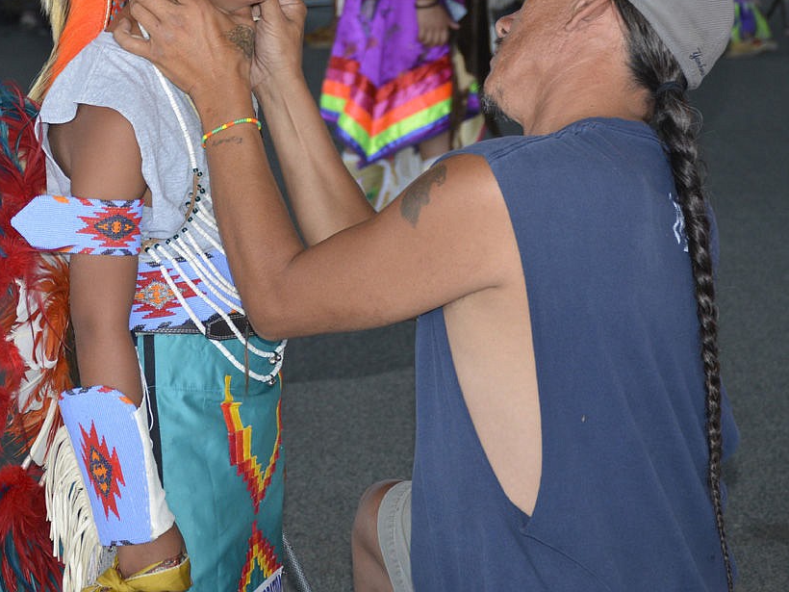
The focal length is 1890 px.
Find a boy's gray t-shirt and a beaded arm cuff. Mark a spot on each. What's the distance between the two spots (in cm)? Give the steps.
Boy's gray t-shirt: at (145, 119), depth ≈ 196.5 cm
Beaded arm cuff: at (115, 464), depth ≈ 194.2 cm
Gap across the image ≈ 35.6 cm
Depth gap = 196.5 − 194.2 = 2.3 cm
Total distance = √(gap across the image² + depth gap²) = √(35.6² + 2.3²) = 35.7 cm
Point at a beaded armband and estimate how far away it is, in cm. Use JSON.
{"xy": [81, 225], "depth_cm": 190.6}
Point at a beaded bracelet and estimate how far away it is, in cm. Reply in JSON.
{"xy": [229, 126], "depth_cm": 192.7}
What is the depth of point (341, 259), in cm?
183.9
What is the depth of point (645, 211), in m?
1.798
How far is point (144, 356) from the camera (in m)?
2.028
